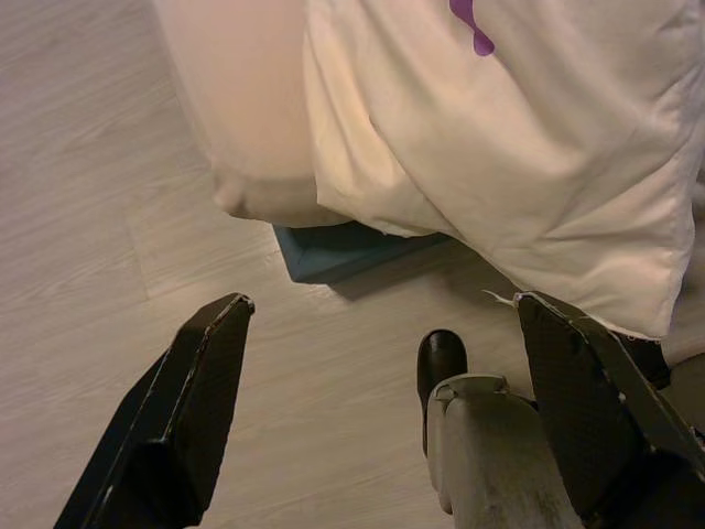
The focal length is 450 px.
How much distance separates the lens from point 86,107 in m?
0.844

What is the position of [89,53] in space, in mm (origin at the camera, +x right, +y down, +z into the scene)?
(-535, -414, 850)

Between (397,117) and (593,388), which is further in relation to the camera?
(397,117)

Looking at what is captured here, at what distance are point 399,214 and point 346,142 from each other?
0.053 metres

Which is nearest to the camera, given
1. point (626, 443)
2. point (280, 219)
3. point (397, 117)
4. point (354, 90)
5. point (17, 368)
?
point (626, 443)

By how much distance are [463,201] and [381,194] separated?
54 millimetres

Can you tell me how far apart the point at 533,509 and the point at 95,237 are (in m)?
0.864

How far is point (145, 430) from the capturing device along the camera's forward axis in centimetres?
6.6

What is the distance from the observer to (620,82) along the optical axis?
0.477ft

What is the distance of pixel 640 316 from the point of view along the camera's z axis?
0.206 m

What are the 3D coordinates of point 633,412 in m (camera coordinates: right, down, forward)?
(0.041, 0.023, 0.068)

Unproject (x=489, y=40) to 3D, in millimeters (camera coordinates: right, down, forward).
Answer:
(48, -86, 168)

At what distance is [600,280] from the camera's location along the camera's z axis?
0.206 metres

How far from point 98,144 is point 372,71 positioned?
80.1 centimetres

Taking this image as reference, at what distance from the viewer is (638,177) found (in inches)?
6.62

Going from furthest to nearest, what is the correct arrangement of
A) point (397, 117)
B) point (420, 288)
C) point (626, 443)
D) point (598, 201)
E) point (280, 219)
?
point (420, 288)
point (280, 219)
point (397, 117)
point (598, 201)
point (626, 443)

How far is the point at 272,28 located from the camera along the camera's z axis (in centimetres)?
32.4

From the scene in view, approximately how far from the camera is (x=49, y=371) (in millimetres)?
802

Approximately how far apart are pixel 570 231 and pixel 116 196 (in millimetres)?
838

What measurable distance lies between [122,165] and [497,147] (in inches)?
32.66

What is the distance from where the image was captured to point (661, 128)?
0.507ft

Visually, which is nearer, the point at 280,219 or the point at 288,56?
the point at 288,56

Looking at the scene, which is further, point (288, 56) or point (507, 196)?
point (288, 56)
